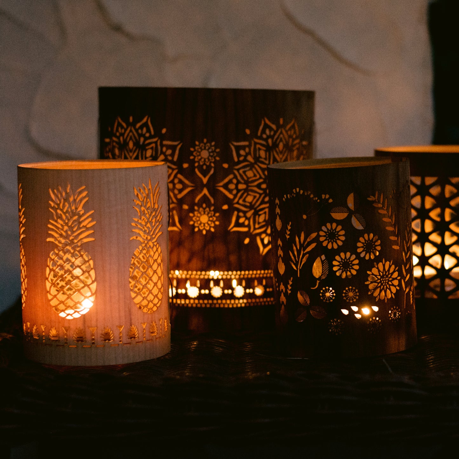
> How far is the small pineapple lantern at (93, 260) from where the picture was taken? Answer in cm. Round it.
around 55cm
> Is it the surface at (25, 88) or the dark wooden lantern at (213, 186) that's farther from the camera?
the surface at (25, 88)
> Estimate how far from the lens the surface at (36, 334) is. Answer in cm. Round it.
around 57cm
